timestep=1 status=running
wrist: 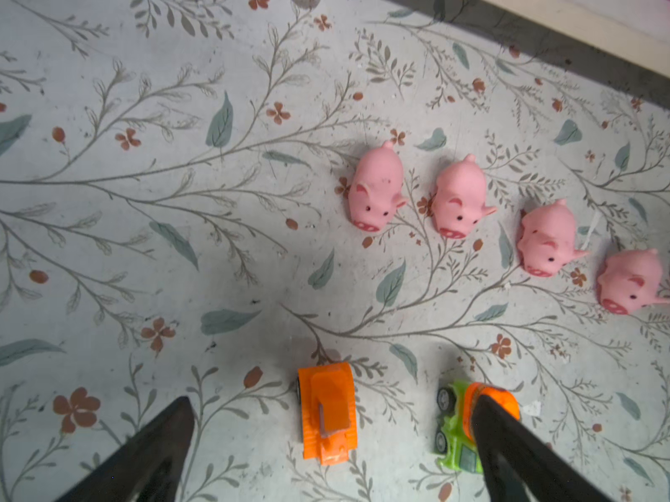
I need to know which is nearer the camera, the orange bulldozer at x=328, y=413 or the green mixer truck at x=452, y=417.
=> the orange bulldozer
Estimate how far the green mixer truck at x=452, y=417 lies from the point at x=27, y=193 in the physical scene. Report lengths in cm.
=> 25.7cm
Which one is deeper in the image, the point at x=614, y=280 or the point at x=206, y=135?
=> the point at x=614, y=280
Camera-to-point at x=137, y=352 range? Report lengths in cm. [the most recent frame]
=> 14.4cm
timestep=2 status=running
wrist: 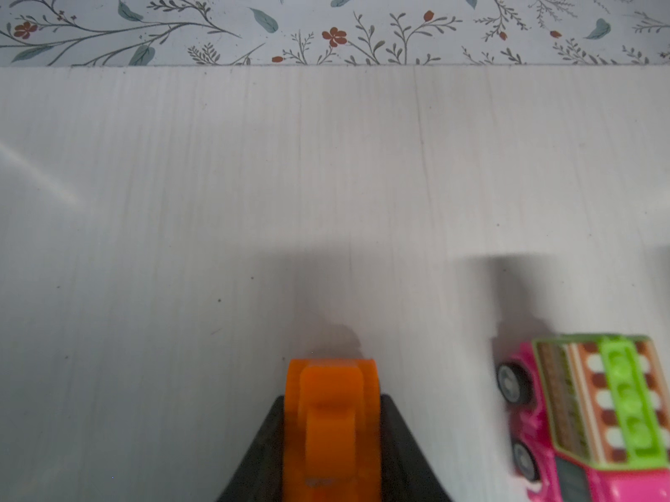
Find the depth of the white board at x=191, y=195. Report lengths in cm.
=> 11.8cm
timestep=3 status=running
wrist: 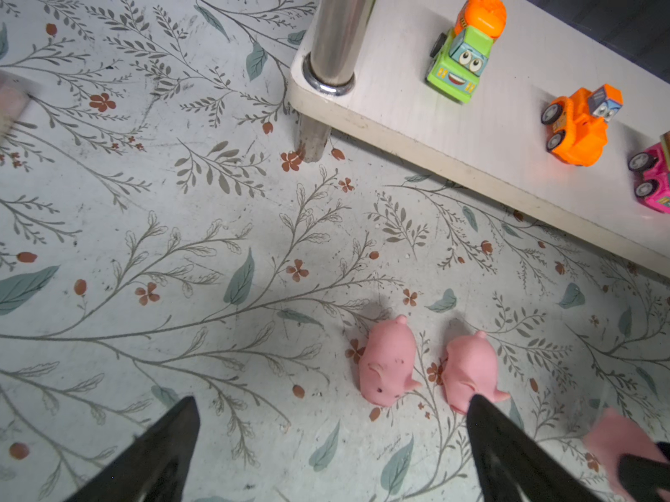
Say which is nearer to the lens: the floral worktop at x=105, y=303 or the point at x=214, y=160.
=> the floral worktop at x=105, y=303
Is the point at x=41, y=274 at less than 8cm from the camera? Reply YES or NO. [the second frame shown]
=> NO
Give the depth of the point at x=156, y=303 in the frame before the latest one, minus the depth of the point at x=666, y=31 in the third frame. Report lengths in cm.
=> -28.4cm
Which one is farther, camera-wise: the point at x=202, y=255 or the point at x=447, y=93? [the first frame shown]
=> the point at x=447, y=93
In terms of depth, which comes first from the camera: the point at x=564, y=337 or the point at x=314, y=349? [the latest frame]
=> the point at x=314, y=349
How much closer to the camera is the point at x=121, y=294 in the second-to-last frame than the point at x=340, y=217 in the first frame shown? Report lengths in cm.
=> 7.5cm
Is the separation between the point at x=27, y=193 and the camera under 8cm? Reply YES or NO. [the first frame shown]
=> NO
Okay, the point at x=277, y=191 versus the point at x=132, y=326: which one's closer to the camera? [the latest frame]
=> the point at x=132, y=326
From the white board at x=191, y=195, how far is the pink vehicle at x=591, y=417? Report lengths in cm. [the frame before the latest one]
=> 14.7cm
